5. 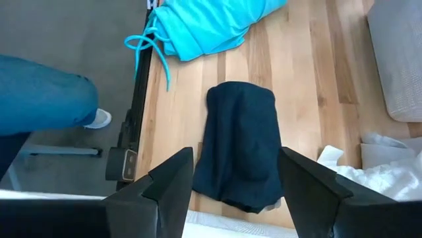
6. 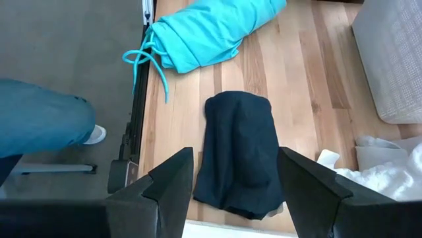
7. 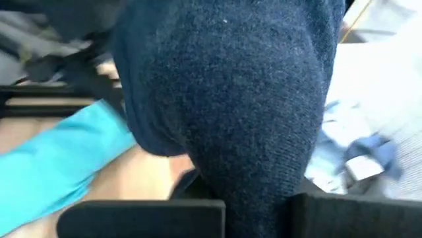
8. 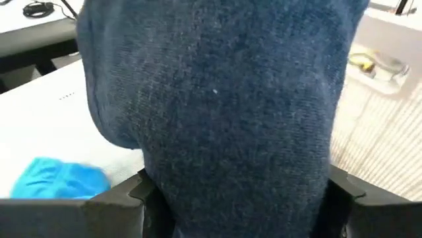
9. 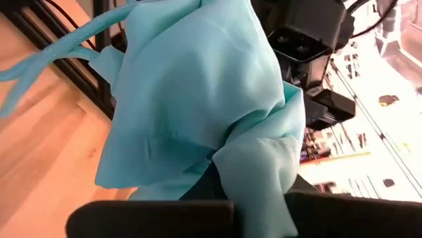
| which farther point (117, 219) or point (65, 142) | point (65, 142) |
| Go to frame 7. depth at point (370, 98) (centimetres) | 48 |
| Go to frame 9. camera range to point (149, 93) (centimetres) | 10 |
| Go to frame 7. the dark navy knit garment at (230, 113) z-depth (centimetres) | 6 |
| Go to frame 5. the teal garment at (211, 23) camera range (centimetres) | 38 |
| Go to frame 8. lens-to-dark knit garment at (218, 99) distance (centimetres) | 6 |
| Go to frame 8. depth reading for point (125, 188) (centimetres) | 6 |
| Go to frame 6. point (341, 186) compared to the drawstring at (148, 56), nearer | point (341, 186) |
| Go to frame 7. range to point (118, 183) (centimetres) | 39 |
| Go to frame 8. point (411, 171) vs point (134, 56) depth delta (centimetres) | 11 |
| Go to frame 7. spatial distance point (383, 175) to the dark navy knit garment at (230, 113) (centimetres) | 47 |
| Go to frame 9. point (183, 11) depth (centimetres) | 10 |
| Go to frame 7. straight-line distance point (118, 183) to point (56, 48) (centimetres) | 28 |
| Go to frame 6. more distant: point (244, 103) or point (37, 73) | point (37, 73) |
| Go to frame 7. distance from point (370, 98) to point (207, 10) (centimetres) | 55 |
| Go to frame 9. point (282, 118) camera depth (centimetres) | 10 |
